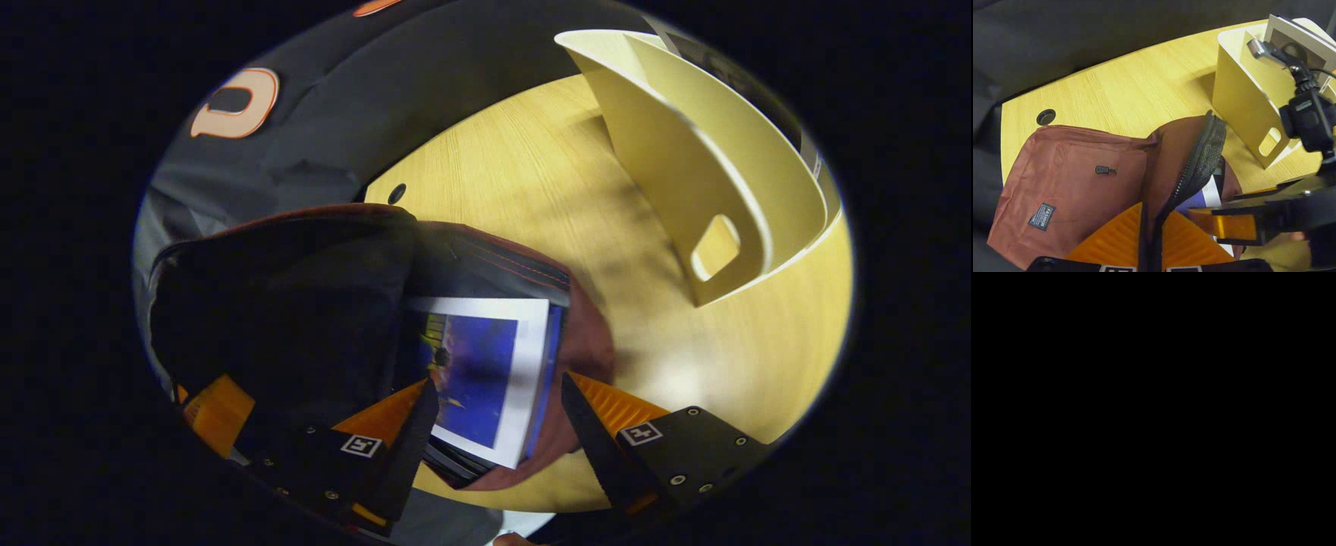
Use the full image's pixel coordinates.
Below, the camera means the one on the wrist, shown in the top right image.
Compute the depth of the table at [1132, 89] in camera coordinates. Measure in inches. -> 21.2 in.
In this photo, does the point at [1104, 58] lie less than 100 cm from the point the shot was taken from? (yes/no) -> Yes.
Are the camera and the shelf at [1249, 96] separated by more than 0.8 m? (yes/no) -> No.
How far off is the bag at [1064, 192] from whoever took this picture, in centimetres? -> 31.8 cm.
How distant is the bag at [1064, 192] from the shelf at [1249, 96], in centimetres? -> 35.5 cm.
